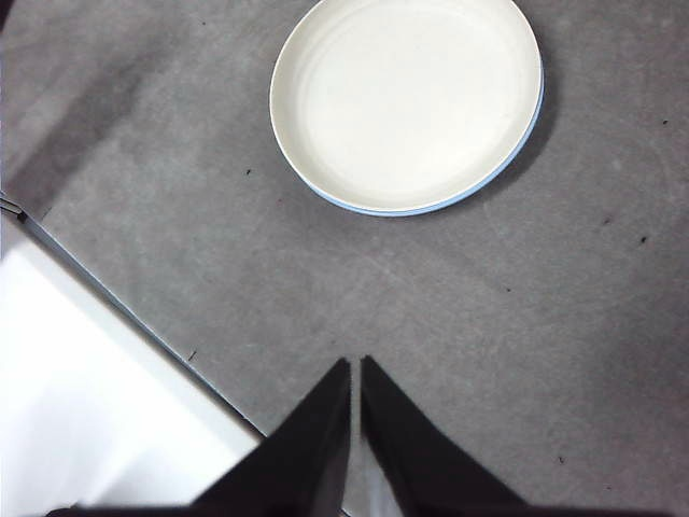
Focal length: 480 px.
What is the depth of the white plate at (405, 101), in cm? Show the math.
Actual size ≈ 20.4 cm
Edge pixels: (270, 107), (538, 107)
Size in the image = 538 − 270 = 268 px
Distance from the camera = focal length × actual size ÷ size in the image = 480 × 20.4 ÷ 268 = 36.5 cm
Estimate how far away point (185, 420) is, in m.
0.361
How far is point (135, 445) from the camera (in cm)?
36.6
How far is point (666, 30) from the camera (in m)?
0.353
